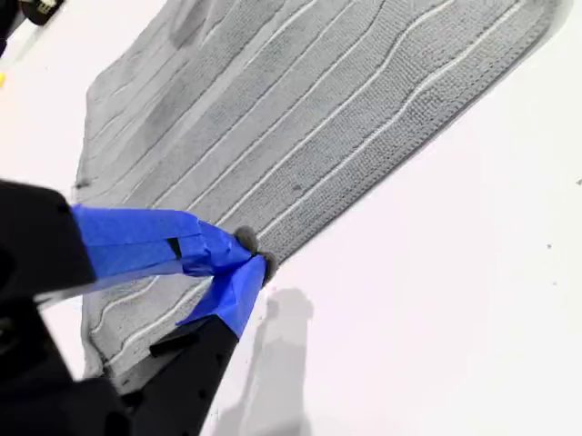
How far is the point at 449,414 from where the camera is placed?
0.364 ft

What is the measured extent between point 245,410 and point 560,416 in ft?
0.341

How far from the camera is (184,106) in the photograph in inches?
10.23

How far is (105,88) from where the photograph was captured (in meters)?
0.365

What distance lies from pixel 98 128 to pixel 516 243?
0.330 m

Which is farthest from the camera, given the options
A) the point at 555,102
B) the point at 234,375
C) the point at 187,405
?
the point at 234,375

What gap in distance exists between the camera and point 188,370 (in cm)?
8.5

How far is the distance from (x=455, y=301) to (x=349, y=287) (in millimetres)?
36

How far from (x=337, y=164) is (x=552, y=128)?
0.075 meters

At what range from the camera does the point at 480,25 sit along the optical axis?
14.6 cm

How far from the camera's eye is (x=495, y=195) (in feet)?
0.387

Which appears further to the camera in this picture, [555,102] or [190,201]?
[190,201]

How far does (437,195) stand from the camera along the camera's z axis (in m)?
0.129

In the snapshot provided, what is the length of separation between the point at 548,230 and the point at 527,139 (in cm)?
2.7

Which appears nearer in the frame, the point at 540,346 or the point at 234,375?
the point at 540,346

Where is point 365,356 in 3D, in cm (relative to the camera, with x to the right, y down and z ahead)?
(2.3, 4.4, 13.1)

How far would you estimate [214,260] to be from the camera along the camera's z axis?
0.364ft

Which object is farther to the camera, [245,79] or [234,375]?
[245,79]

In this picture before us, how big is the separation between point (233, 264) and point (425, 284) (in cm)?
5.8

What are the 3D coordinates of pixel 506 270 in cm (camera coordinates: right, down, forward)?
(5.7, 1.4, 11.1)

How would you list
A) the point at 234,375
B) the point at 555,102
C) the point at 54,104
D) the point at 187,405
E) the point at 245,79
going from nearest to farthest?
the point at 187,405
the point at 555,102
the point at 234,375
the point at 245,79
the point at 54,104

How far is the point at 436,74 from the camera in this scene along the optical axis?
15.1cm

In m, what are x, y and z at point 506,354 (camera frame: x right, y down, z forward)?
(0.054, 0.035, 0.106)
